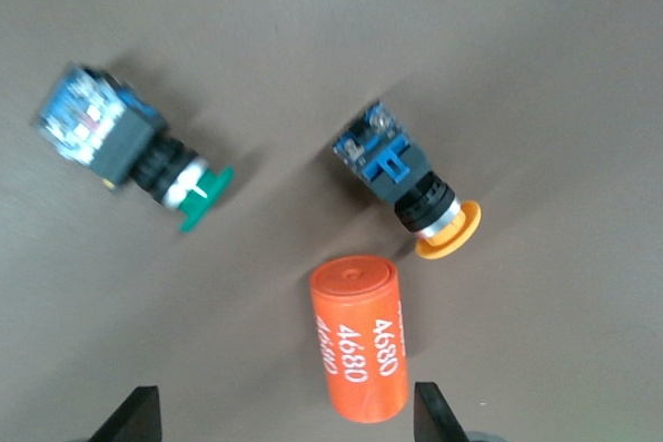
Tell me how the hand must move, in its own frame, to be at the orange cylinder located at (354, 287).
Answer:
Shift 2.8 cm right, 3.1 cm up and 4.7 cm forward.
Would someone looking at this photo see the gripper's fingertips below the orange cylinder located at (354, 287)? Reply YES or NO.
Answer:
YES.
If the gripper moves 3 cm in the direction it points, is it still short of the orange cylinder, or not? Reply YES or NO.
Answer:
YES
